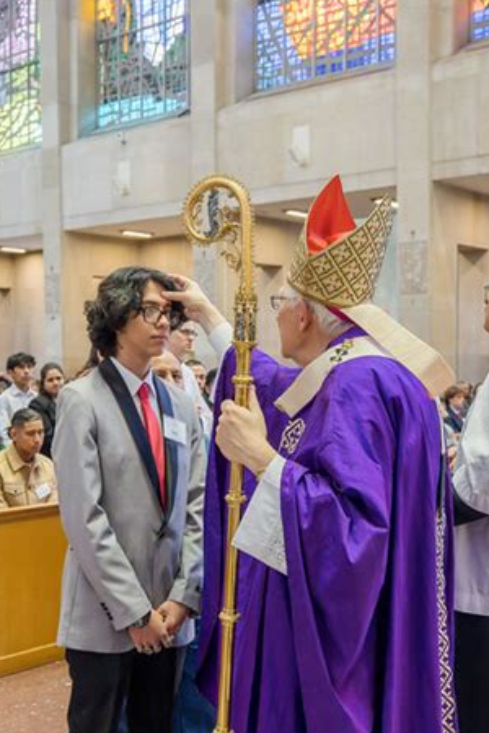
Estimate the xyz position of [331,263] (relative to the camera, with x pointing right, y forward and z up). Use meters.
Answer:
(0.19, 2.19, 0.23)

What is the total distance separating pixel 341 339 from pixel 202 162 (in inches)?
500

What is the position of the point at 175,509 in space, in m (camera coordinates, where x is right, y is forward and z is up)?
(-0.20, 2.84, -0.42)

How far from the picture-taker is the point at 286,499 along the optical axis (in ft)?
6.69

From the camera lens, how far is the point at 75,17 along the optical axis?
54.6ft

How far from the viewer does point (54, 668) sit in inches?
205

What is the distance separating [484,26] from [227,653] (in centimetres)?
1170

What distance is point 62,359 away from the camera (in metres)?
16.8

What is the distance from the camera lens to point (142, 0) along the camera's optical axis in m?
16.2

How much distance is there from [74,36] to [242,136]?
14.4 ft

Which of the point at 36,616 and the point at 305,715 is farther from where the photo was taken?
the point at 36,616

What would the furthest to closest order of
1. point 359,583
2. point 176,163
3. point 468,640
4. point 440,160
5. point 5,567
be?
point 176,163 → point 440,160 → point 5,567 → point 468,640 → point 359,583

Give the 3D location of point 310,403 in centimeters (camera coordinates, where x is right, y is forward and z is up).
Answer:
(15, 226, -8)

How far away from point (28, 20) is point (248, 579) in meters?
17.9

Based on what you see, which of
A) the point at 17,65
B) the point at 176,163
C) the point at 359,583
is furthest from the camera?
the point at 17,65

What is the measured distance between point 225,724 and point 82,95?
15.8 meters

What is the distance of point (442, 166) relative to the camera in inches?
480

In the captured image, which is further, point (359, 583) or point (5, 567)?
point (5, 567)

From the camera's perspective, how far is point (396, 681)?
2055 mm

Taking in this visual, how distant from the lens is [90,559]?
103 inches

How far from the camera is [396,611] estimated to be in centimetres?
207

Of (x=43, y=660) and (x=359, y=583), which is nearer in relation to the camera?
(x=359, y=583)

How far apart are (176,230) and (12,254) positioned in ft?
17.2
